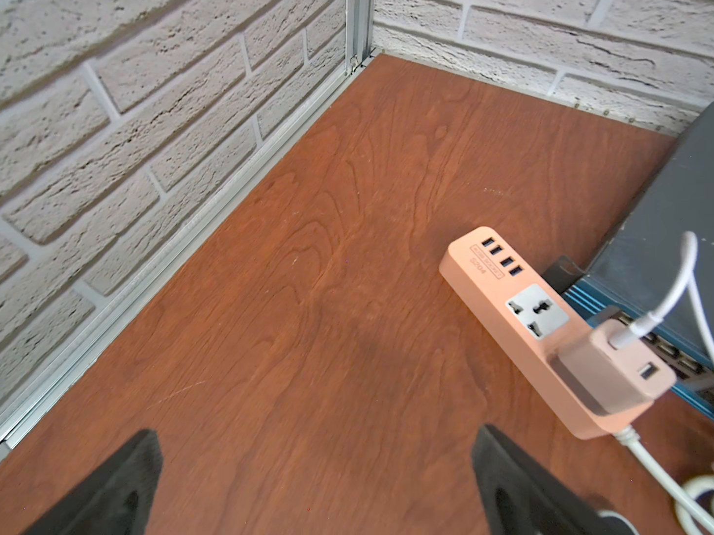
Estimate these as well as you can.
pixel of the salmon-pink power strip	[535, 324]
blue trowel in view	nope
